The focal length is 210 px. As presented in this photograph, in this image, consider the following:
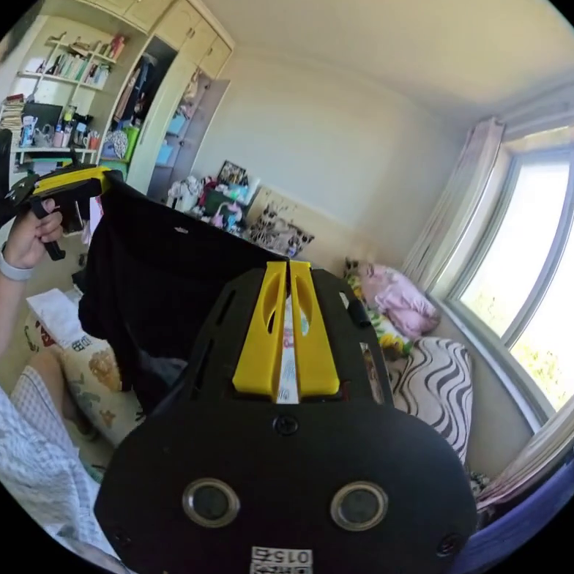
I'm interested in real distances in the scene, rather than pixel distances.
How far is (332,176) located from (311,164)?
0.822 ft

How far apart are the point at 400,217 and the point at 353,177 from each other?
630mm

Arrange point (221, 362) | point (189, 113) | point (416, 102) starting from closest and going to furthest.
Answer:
point (221, 362), point (416, 102), point (189, 113)

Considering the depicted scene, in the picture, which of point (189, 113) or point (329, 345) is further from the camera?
point (189, 113)

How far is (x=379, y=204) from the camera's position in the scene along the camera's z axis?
1827 millimetres

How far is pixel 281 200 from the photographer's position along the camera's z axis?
2.034 meters

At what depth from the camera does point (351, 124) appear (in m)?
1.600

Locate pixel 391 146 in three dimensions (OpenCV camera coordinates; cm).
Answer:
(105.1, -139.0, 158.9)

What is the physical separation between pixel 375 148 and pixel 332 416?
2.290 metres

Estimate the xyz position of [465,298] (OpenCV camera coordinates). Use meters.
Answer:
(1.388, 0.122, 1.243)

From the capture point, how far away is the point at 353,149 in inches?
66.76

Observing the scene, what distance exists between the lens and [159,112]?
1.377 m

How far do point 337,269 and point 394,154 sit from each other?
1.344 metres

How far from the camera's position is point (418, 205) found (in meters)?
1.722

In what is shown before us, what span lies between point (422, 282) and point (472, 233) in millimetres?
566

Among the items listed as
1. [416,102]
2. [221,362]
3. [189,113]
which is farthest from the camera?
[189,113]

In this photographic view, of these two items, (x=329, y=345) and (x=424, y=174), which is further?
(x=424, y=174)

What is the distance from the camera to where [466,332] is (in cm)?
87.5

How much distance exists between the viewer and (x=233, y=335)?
0.077 meters

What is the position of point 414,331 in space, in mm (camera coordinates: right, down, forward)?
(800, 293, 1135)

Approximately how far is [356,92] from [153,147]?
2.274m

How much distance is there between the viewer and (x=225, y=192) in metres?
1.903
